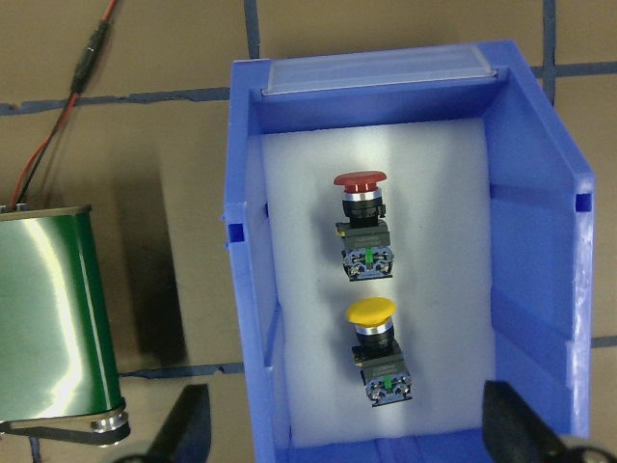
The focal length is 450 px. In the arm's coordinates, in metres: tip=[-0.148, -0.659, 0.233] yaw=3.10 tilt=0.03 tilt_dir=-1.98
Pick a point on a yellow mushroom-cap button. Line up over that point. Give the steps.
Yellow mushroom-cap button: at (369, 313)
Where the gripper would land: (323, 282)
Error right in the image ~ 0.035 m
Error up in the image ~ -0.020 m
Image right, in the arm's axes = (cos(yaw), sin(yaw)) = (cos(3.10), sin(3.10)) = (-0.999, 0.042)
Image up, in the arm's axes = (-sin(yaw), cos(yaw)) = (-0.042, -0.999)
Move = error right * image right + error up * image up = 0.035 * (-0.999, 0.042) + (-0.020) * (-0.042, -0.999) = (-0.034, 0.021) m
Goal = tip + move = (-0.148, -0.659) + (-0.034, 0.021) = (-0.182, -0.638) m
Distance to move = sqrt((-0.034)**2 + 0.021**2) = 0.040 m
Already lined up (within 0.02 m)? 0.040 >= 0.02, so no
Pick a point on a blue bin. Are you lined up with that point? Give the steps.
Blue bin: at (541, 177)
Where the gripper would land: (323, 282)
Error right in the image ~ 0.136 m
Error up in the image ~ 0.078 m
Image right, in the arm's axes = (cos(yaw), sin(yaw)) = (cos(3.10), sin(3.10)) = (-0.999, 0.042)
Image up, in the arm's axes = (-sin(yaw), cos(yaw)) = (-0.042, -0.999)
Move = error right * image right + error up * image up = 0.136 * (-0.999, 0.042) + 0.078 * (-0.042, -0.999) = (-0.139, -0.072) m
Goal = tip + move = (-0.148, -0.659) + (-0.139, -0.072) = (-0.287, -0.731) m
Distance to move = sqrt((-0.139)**2 + (-0.072)**2) = 0.157 m
Lined up (within 0.02 m)? 0.157 >= 0.02, so no
